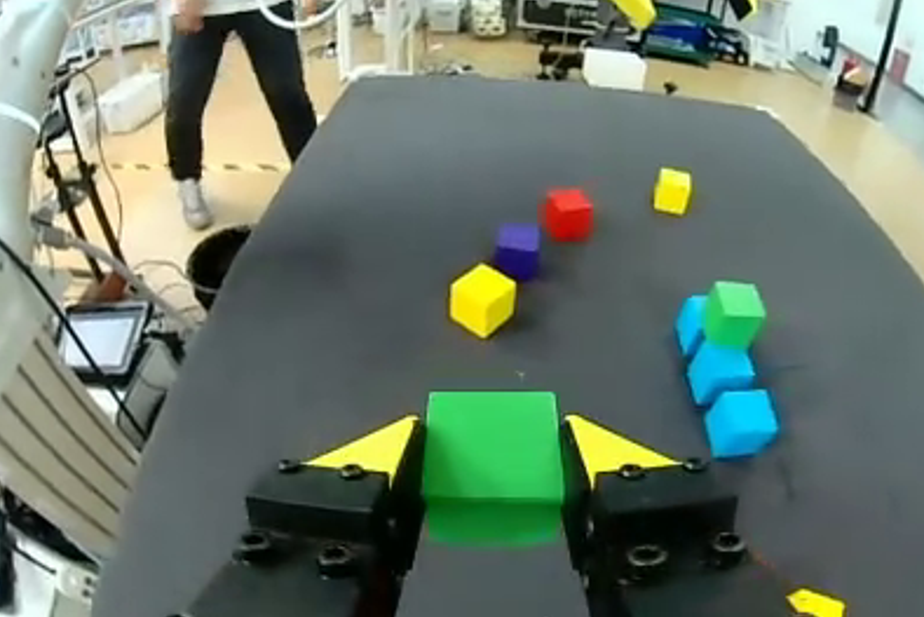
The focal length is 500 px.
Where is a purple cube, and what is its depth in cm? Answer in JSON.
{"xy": [519, 242], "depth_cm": 35.5}
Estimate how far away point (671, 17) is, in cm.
363.3
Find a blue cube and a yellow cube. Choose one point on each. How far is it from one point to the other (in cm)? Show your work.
Blue cube: pixel (742, 425), depth ≈ 24.1 cm
Yellow cube: pixel (481, 296), depth ≈ 30.8 cm
Gap in the image plane ≈ 16.1 cm
Depth gap = 30.8 - 24.1 = 6.7 cm
Straight-line distance = √(gap in the image plane² + depth gap²) = √(16.1² + 6.7²) = 17.4 cm
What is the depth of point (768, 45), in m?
3.927
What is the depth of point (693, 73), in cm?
344.0
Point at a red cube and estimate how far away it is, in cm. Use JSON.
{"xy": [566, 212], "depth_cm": 39.8}
